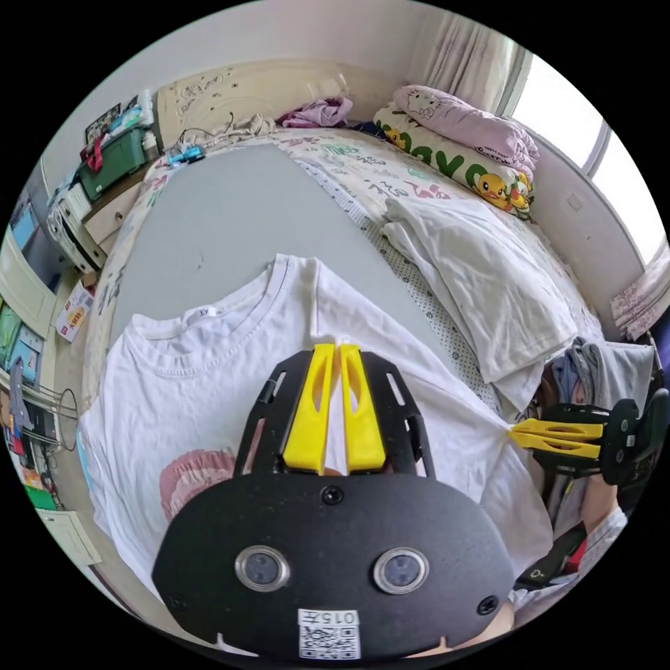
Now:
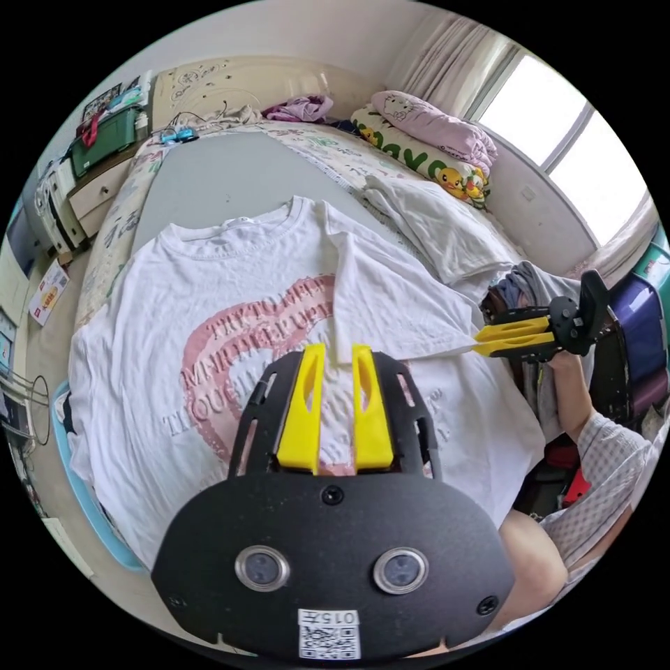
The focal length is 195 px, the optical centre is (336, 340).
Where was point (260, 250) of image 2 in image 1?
[220, 368]
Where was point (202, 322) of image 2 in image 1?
[169, 463]
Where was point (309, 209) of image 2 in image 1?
[296, 275]
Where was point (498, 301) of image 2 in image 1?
[550, 390]
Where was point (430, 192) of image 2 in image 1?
[475, 223]
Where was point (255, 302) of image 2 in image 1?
[213, 452]
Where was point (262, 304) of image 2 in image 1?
[221, 455]
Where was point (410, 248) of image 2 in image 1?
[444, 322]
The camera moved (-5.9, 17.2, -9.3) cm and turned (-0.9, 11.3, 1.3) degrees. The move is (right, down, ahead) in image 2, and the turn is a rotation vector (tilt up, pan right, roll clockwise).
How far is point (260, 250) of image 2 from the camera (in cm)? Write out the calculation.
In image 1: (220, 368)
Lens distortion: too large to triangulate
Depth: about 27.2 cm
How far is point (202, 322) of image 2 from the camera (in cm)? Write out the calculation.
In image 1: (169, 463)
Lens distortion: too large to triangulate
Depth: about 20.4 cm
